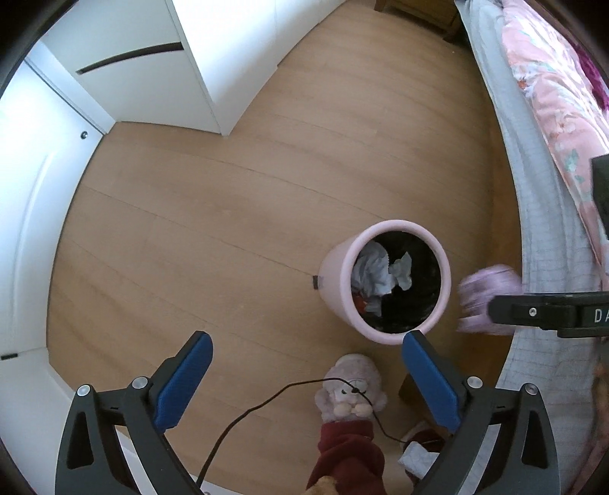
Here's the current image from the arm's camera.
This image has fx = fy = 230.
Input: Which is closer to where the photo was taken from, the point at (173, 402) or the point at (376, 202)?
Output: It's the point at (173, 402).
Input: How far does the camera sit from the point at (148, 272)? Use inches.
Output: Around 20.2 inches.
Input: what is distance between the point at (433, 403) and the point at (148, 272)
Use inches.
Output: I get 25.3 inches.
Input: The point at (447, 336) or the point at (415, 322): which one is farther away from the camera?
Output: It would be the point at (447, 336).
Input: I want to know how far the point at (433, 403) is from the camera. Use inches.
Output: Its depth is about 2.9 inches.
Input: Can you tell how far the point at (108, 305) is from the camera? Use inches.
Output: Depth: 19.6 inches.
